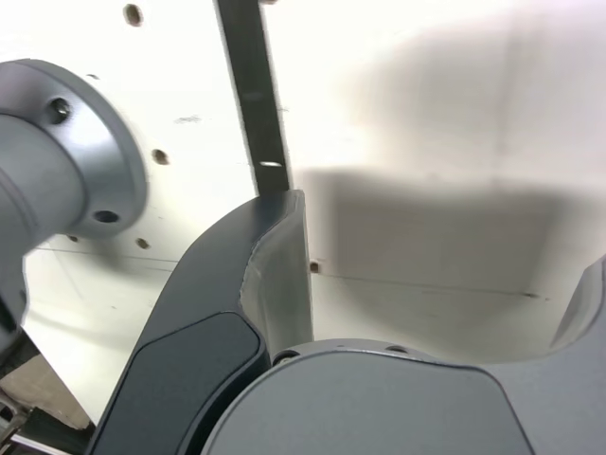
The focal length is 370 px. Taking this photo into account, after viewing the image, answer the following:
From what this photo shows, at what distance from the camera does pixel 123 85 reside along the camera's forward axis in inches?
7.11

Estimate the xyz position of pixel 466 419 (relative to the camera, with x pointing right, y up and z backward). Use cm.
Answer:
(2.3, -2.6, -5.0)

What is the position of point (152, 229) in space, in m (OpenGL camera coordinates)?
(-0.092, -0.001, -0.230)

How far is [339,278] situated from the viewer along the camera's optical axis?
211mm

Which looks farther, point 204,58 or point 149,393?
point 204,58

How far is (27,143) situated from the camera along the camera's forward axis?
172 millimetres

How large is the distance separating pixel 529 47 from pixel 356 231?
103 mm

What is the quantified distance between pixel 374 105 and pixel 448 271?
3.64 inches

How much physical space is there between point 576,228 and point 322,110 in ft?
0.40

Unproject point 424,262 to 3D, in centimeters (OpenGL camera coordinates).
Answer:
(6.4, -1.7, -18.9)

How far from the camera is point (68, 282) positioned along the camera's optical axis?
0.955 ft

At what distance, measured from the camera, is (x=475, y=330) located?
20.4cm

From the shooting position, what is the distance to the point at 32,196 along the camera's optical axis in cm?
16.8

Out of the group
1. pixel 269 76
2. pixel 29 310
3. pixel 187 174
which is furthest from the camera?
pixel 29 310

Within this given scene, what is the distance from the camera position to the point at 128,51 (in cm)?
17.0

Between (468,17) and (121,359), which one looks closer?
(468,17)

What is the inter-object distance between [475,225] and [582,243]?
0.147 ft

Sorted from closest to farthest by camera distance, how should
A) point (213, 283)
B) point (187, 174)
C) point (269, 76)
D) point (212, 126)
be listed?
point (213, 283) < point (269, 76) < point (212, 126) < point (187, 174)

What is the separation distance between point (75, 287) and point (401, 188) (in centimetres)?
26.5

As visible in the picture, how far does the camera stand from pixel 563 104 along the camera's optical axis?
13.5 centimetres

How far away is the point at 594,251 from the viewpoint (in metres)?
0.16

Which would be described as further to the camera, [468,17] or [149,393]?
[468,17]

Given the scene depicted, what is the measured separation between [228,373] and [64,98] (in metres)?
0.18
